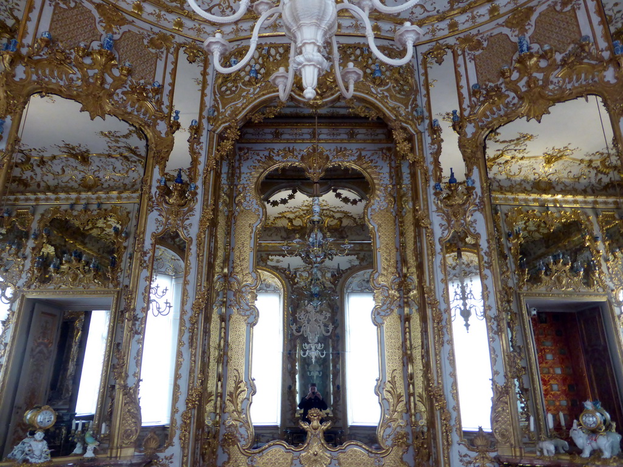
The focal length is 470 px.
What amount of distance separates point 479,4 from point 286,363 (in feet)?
13.3

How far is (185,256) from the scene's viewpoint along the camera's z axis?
436cm

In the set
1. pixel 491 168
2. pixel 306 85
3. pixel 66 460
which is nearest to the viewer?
pixel 306 85

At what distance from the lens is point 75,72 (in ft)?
13.8

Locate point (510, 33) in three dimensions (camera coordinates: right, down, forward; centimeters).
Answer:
(195, -196, 465)

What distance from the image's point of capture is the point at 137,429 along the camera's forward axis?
3.80 metres

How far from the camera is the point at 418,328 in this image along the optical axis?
15.2 feet

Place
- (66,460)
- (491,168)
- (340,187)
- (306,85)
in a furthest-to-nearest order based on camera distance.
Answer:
1. (340,187)
2. (491,168)
3. (66,460)
4. (306,85)

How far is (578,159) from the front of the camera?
13.2 ft

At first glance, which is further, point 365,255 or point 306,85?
point 365,255

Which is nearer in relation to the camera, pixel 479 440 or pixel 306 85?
pixel 306 85

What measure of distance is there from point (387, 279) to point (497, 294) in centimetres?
116

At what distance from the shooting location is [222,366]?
15.3 feet

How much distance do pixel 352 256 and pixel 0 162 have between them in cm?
319

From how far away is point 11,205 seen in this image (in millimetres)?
3699

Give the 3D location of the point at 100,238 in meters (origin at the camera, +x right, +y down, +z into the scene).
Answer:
(-1.84, 0.04, 4.12)

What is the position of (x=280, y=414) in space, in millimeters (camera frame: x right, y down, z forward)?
(-294, 1698, 4453)

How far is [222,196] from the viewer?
510cm

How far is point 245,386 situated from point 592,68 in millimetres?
4202

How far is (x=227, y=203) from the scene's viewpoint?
5.17 metres

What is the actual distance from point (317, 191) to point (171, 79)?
74.6 inches

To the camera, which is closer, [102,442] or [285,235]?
[102,442]

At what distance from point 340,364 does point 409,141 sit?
2351 millimetres
